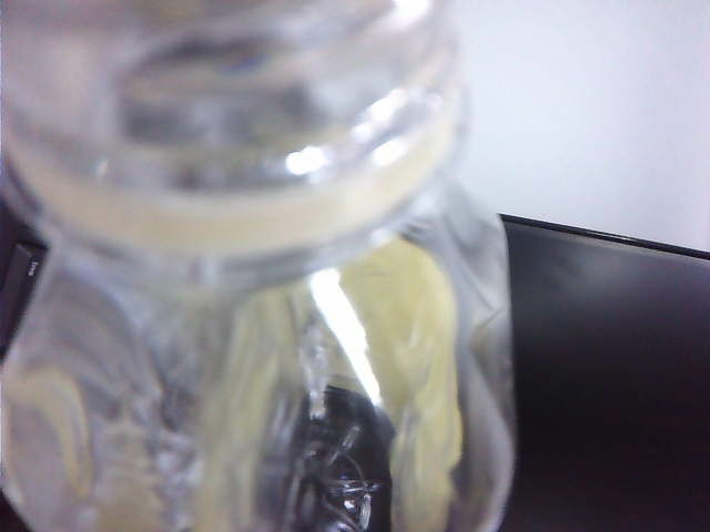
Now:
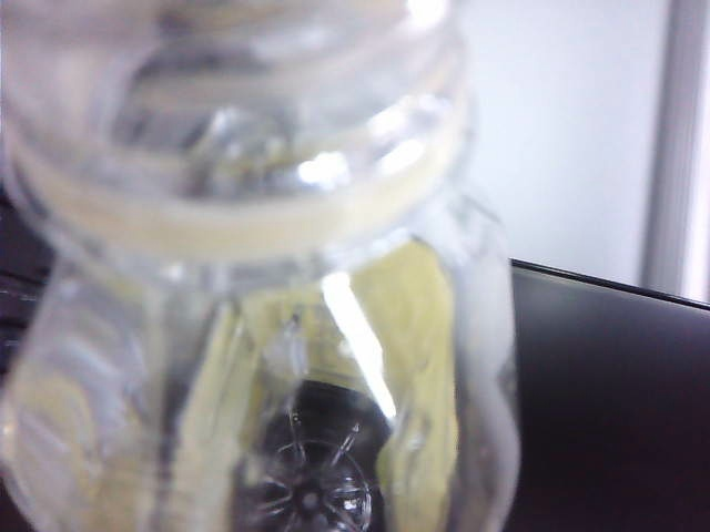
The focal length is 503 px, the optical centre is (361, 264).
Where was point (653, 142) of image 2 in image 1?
out of view
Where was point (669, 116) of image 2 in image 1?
out of view
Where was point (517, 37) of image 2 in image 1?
out of view
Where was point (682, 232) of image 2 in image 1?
out of view
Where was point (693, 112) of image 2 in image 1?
out of view
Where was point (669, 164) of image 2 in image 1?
out of view
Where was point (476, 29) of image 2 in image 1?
out of view
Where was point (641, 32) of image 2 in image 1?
out of view
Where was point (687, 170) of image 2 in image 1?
out of view
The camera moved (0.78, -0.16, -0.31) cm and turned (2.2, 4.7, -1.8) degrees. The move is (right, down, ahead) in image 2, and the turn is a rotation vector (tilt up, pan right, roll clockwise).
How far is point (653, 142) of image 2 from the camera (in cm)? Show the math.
Same point in image 1: out of view, so can't triangulate
Depth ~ 36.3 cm
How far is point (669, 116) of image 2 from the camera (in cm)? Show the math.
Same point in image 1: out of view, so can't triangulate
Depth ~ 36.6 cm
